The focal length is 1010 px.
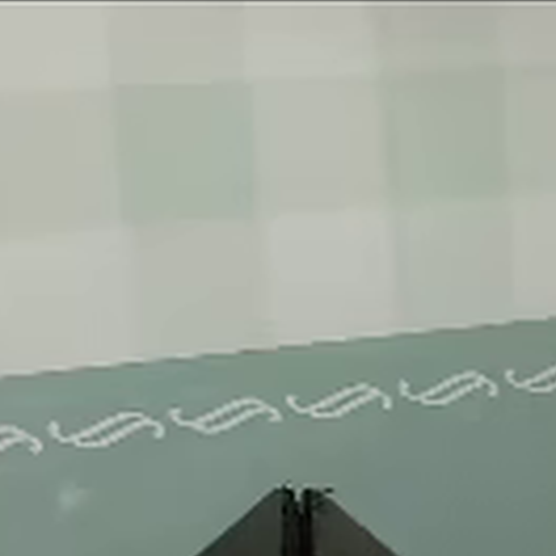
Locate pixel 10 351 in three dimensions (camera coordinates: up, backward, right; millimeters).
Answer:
(-21, -286, -75)

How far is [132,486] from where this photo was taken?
291mm

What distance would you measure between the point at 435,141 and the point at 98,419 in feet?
0.423

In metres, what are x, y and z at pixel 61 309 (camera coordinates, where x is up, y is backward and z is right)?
(-0.009, -0.288, -0.061)

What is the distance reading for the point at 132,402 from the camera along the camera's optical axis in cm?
29.1

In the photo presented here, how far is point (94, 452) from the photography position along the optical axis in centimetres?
28.9

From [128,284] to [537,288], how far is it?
12.5cm

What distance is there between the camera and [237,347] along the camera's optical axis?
0.973 feet

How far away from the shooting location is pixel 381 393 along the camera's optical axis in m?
0.304

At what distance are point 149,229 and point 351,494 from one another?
0.099m

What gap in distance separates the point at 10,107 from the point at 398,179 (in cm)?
11.2

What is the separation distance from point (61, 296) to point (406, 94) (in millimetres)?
117

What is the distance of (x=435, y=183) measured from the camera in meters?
0.307

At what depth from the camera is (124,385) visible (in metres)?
0.291

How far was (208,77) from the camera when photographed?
0.295m

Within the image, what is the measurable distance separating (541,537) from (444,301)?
82 millimetres

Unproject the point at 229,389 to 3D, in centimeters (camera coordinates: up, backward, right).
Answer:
(-3.3, -29.6, -1.4)

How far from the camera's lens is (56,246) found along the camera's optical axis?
28.8 centimetres
